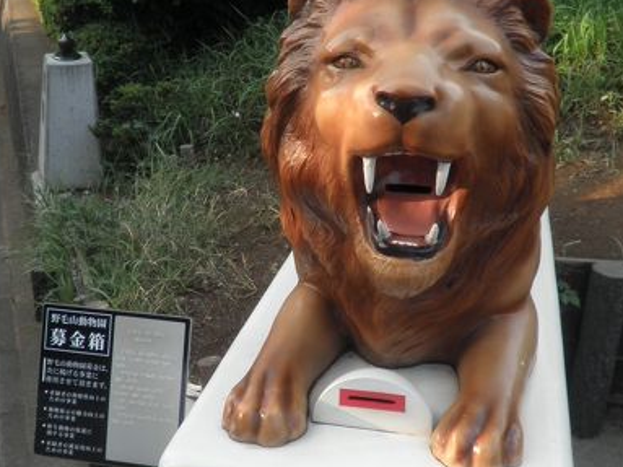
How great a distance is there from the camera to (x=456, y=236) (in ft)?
5.31

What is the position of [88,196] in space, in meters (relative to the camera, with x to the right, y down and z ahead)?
(-1.38, -0.23, 5.04)

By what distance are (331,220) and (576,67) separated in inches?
141

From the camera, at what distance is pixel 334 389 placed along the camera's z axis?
5.98ft

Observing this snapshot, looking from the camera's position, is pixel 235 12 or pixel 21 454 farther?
pixel 235 12

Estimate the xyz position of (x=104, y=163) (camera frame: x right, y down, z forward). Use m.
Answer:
(-1.38, -0.47, 5.48)

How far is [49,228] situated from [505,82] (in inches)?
134

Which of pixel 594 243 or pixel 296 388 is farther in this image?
pixel 594 243

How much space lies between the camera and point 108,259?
161 inches

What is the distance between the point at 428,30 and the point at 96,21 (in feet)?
17.3

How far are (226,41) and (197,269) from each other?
3129mm

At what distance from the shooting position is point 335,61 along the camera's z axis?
1.64 metres

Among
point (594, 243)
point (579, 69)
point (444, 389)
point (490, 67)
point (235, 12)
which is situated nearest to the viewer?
point (490, 67)

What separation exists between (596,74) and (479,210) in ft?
11.4

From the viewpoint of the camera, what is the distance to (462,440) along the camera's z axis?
1.66 metres

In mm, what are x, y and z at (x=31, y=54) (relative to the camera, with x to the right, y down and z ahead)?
(-2998, -1911, 8853)

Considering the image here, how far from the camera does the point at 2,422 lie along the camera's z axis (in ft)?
12.1

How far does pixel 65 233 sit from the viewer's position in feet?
14.6

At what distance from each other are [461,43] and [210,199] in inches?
127

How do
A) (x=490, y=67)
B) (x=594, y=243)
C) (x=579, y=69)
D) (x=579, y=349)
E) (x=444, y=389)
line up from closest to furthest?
(x=490, y=67) → (x=444, y=389) → (x=579, y=349) → (x=594, y=243) → (x=579, y=69)

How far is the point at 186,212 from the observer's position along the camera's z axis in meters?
4.35

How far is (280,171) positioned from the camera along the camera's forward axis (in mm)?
1811

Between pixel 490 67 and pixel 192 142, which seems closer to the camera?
pixel 490 67
